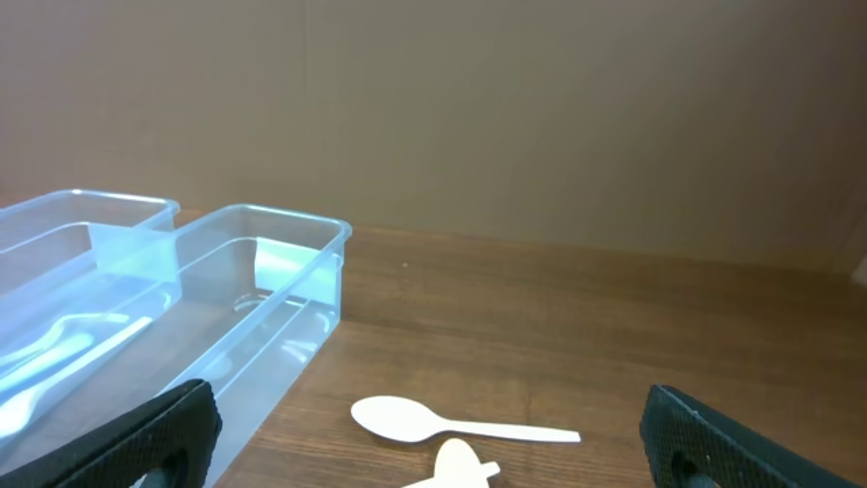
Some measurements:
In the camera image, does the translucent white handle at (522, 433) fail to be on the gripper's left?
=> yes
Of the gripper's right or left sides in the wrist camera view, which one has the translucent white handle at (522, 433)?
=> right
